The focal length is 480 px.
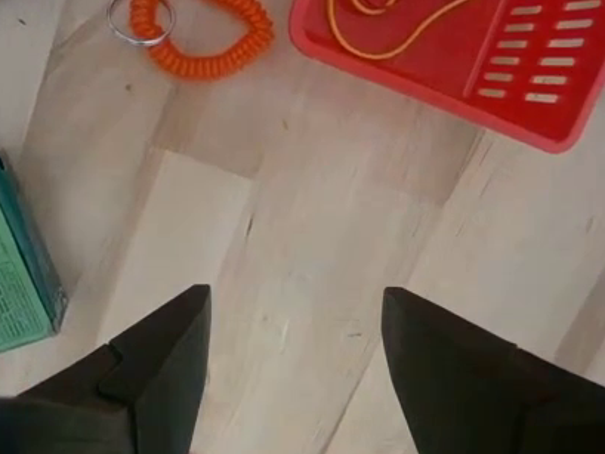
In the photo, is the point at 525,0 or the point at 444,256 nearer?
the point at 525,0

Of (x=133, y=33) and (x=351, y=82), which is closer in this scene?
(x=133, y=33)

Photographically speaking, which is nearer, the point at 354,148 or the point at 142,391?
the point at 142,391

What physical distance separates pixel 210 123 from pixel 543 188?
0.564 ft

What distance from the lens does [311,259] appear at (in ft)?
0.750

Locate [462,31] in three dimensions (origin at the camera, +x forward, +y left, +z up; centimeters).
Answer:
(21.5, -6.9, 8.5)

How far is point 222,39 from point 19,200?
100 mm

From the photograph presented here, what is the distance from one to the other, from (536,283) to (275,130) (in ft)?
0.551

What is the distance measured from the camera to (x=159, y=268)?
20.8 cm

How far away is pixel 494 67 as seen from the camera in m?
0.215

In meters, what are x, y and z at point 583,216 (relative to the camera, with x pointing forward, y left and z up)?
(0.268, -0.148, 0.006)

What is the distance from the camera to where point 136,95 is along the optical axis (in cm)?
18.6

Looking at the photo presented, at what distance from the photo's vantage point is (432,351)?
0.084 m

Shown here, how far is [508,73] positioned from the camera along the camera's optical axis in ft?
0.684

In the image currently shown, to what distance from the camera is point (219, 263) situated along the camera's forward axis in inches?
8.51

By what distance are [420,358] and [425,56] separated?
161 mm

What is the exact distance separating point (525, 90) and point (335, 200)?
89mm

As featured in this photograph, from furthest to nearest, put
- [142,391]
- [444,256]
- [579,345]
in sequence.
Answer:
[579,345]
[444,256]
[142,391]

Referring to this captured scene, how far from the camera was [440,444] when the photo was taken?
0.269 feet

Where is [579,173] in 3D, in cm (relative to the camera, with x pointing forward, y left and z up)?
(25.9, -14.1, 2.7)

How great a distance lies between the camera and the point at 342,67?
0.149 metres

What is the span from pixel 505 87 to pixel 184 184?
14.1cm

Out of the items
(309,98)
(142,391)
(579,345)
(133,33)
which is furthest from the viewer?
(579,345)
